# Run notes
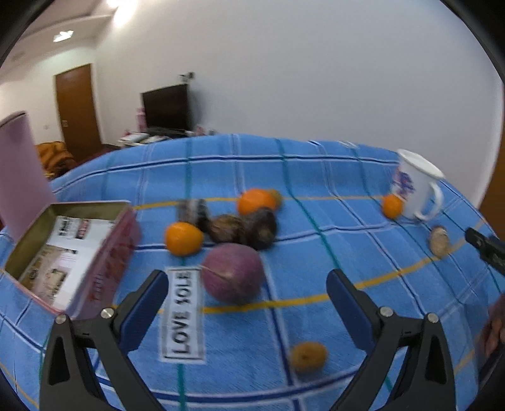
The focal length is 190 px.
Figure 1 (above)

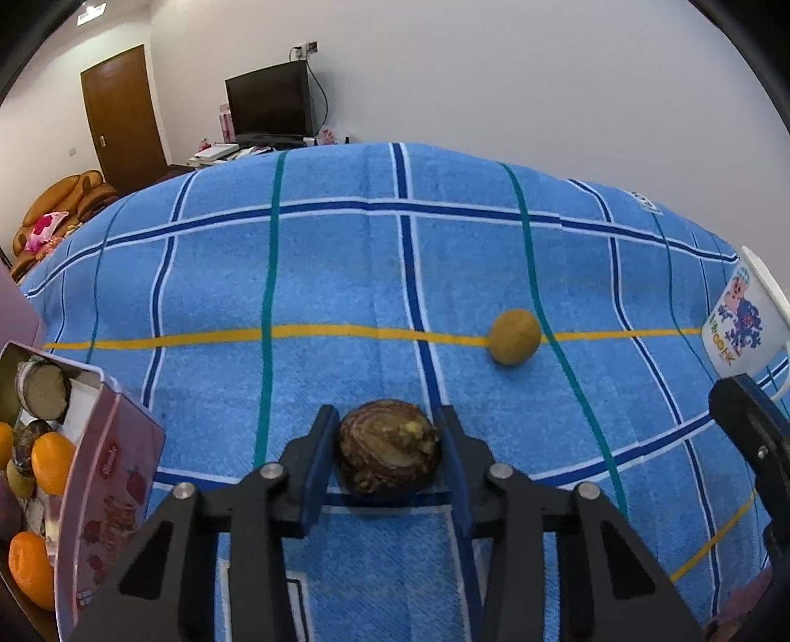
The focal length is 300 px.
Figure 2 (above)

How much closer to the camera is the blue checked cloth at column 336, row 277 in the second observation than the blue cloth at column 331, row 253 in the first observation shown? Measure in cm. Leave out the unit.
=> 2.9
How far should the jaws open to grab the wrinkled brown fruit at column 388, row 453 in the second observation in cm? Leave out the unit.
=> 3.6
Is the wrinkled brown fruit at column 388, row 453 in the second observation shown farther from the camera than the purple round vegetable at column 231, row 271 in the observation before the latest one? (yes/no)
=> No
